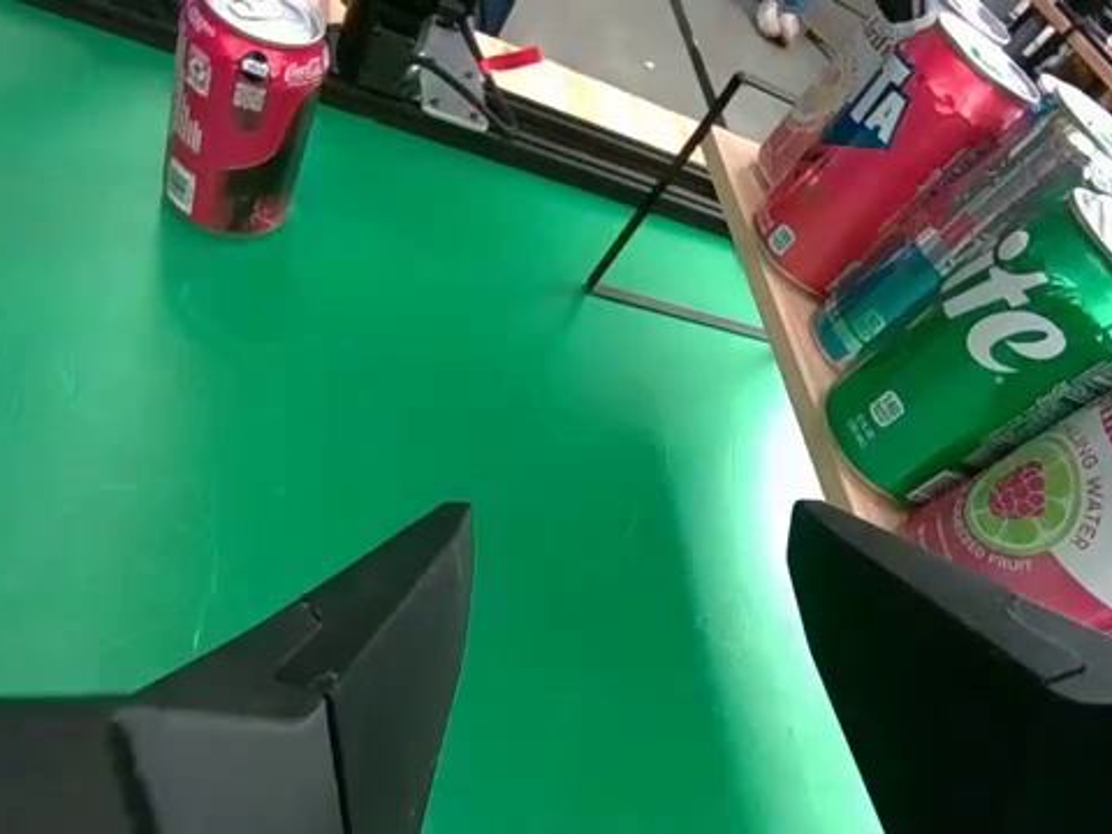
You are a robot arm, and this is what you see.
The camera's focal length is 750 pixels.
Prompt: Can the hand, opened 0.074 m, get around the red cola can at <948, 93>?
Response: yep

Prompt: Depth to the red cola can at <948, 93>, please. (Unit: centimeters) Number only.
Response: 30.3

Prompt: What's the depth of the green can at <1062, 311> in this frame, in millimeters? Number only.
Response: 232

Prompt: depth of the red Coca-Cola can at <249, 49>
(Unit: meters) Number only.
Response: 0.327

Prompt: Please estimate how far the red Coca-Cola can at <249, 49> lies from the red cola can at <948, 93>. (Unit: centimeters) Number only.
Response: 29.7

